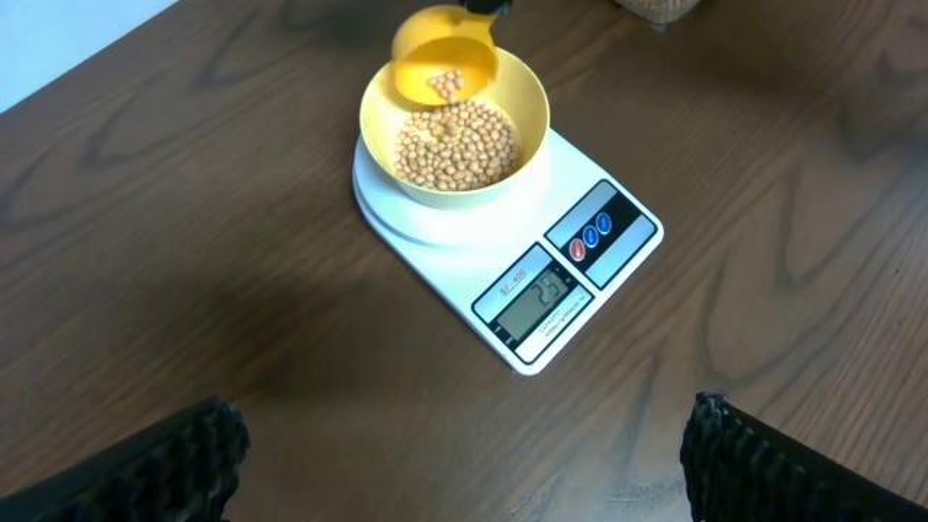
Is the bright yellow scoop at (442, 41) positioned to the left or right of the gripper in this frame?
Left.

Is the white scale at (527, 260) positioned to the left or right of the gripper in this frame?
Right.

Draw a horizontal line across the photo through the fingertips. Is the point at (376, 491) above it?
No.

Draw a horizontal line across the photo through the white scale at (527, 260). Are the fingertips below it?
Yes.

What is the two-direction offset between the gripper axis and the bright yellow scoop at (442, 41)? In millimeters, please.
Left: 14 mm, then up: 67 mm.

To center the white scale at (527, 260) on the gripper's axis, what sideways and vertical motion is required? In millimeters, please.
Right: 41 mm, then down: 69 mm.

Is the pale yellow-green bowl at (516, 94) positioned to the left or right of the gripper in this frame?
Right.

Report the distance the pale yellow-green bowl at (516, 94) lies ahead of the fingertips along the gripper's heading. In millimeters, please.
265 mm.

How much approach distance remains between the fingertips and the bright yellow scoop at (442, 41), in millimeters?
228 mm.

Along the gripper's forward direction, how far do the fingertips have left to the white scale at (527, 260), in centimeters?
22.0 cm.

